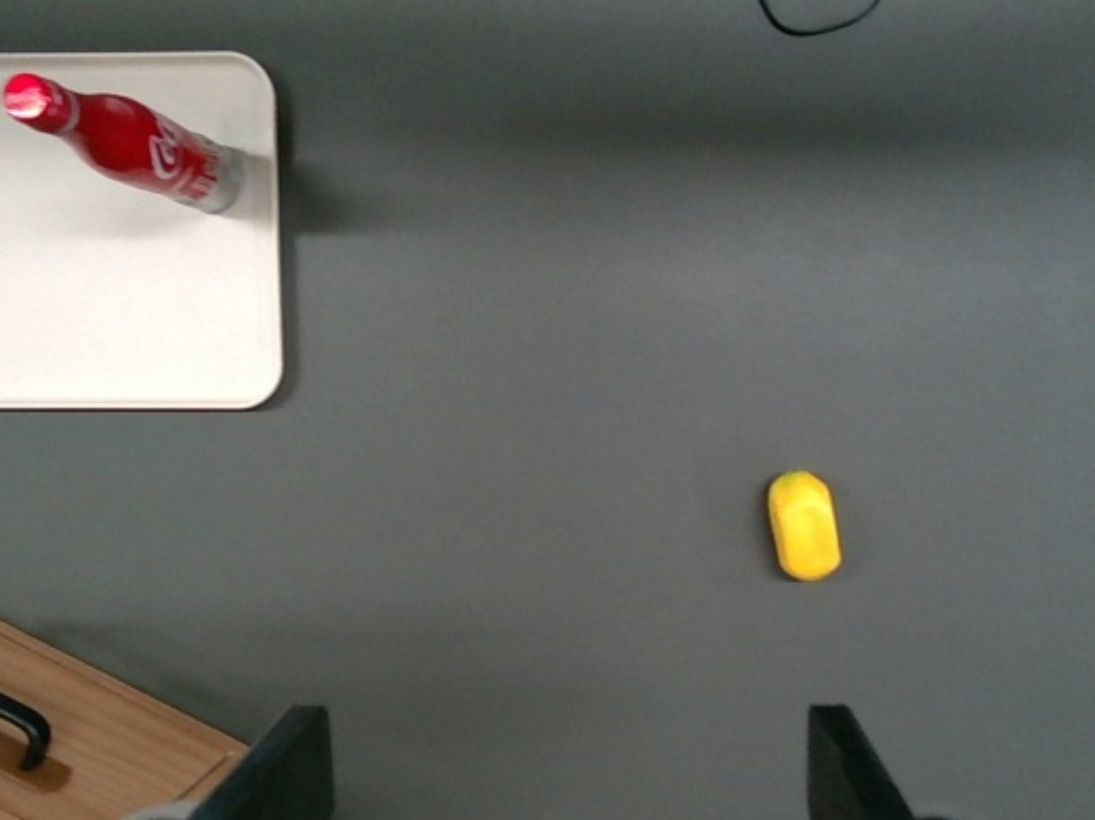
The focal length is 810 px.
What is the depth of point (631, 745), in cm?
63.9
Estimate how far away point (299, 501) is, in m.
0.630
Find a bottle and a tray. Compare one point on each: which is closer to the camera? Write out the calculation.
Bottle: at (118, 135), depth ≈ 48.3 cm
Tray: at (85, 293), depth ≈ 62.3 cm
Depths: 48.3 < 62.3
Answer: bottle
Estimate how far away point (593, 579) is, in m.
0.629
